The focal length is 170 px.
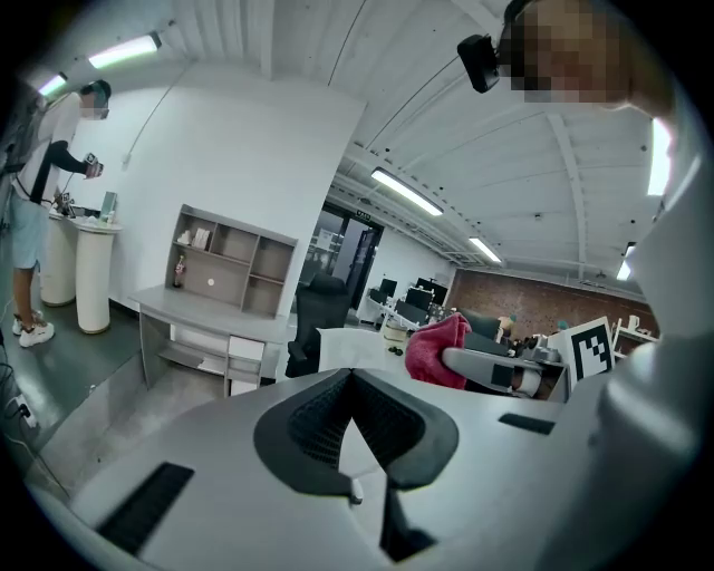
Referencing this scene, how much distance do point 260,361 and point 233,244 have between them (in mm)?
841

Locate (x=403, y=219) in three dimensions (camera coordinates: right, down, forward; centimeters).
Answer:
(120.1, -165.4, 400.6)

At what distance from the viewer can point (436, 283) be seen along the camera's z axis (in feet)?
17.029

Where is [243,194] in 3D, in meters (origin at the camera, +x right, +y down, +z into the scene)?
(-0.824, -0.661, 1.012)

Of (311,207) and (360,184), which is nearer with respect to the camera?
(311,207)

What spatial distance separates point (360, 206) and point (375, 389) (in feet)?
13.534

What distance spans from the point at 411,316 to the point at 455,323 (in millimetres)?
2789

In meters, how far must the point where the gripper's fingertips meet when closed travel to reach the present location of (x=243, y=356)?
1.039

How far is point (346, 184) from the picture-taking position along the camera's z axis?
9.580ft

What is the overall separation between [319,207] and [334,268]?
10.092 ft

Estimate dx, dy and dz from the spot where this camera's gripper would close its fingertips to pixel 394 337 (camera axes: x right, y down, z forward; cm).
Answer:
(77.9, 103.7, 318.5)

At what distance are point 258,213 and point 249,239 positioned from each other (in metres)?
0.201

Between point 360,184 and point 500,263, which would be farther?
point 500,263

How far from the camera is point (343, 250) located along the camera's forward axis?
435.4cm

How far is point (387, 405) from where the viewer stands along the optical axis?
68mm

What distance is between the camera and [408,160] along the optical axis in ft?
6.389

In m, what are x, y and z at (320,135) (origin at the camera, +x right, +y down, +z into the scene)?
(-0.296, -1.259, 1.125)

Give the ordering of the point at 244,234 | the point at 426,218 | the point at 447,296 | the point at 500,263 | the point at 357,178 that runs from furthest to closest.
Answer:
1. the point at 447,296
2. the point at 500,263
3. the point at 426,218
4. the point at 357,178
5. the point at 244,234

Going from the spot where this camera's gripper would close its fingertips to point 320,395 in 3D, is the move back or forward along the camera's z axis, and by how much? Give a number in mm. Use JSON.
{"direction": "back", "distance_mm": 38}

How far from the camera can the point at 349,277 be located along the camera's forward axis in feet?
14.904

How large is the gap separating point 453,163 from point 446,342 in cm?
247.5

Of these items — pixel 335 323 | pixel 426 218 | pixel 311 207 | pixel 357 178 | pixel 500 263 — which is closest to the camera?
pixel 311 207

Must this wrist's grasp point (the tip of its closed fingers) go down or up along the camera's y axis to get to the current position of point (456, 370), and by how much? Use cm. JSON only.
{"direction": "down", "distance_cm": 3.8}

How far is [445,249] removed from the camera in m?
4.782

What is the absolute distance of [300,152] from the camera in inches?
43.30

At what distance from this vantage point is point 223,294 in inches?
42.11

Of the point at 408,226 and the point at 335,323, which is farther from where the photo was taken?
the point at 408,226
